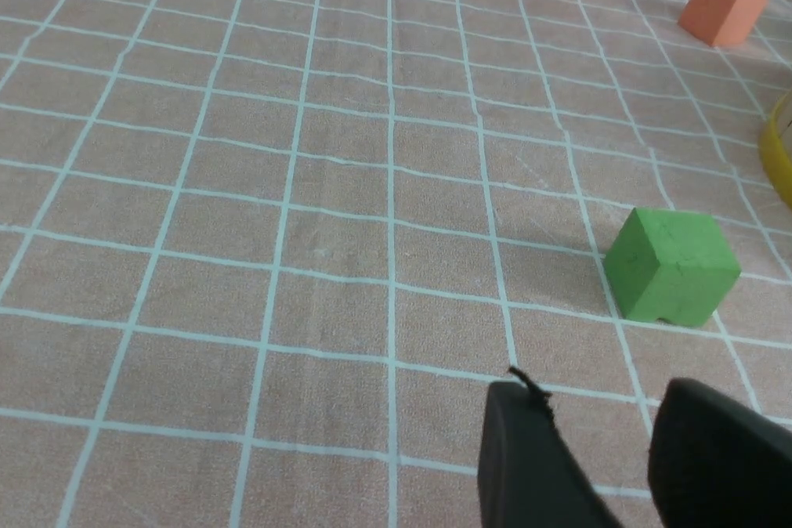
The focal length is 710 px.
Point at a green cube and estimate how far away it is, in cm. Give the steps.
Pixel: (670, 265)
Opposite edges: (603, 260), (739, 274)
Size in pixels = √((739 − 603)² + (274 − 260)²) = 137 px
Physical size ≈ 5.7 cm
Distance = focal length × physical size ÷ size in pixels = 710 × 5.7 ÷ 137 = 29.5 cm
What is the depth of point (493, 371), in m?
0.286
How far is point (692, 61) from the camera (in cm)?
52.4
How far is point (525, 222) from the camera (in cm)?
35.7
